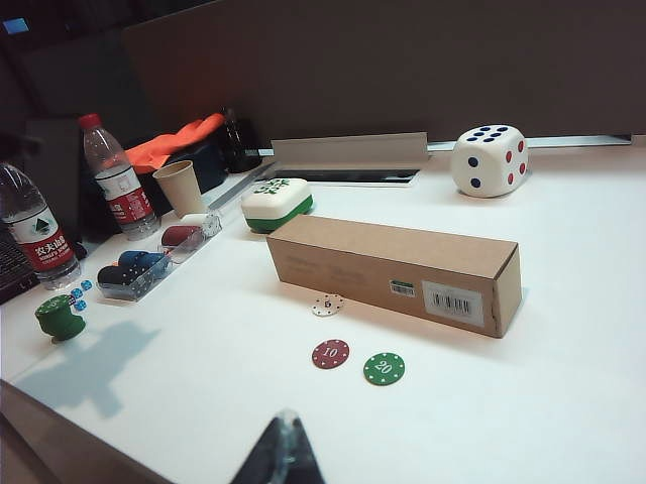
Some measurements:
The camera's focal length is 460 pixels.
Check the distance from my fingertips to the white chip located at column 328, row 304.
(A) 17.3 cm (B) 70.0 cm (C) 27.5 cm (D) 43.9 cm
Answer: D
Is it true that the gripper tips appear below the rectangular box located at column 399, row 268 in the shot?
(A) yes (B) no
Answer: A
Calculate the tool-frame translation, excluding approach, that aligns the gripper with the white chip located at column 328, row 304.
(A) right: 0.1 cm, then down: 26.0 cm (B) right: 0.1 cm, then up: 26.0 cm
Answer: A
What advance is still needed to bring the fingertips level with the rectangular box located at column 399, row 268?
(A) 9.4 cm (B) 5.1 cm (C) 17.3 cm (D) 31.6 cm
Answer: D
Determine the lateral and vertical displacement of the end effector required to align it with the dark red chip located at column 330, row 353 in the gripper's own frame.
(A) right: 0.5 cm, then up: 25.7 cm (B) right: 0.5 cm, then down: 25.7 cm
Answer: B
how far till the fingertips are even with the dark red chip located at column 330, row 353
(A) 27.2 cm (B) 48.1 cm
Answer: A
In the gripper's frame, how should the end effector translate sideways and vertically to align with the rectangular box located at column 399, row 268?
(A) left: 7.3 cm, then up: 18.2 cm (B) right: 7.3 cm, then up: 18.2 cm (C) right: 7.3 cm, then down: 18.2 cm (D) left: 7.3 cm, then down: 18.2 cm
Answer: C
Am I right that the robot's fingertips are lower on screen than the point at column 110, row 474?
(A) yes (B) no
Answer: B
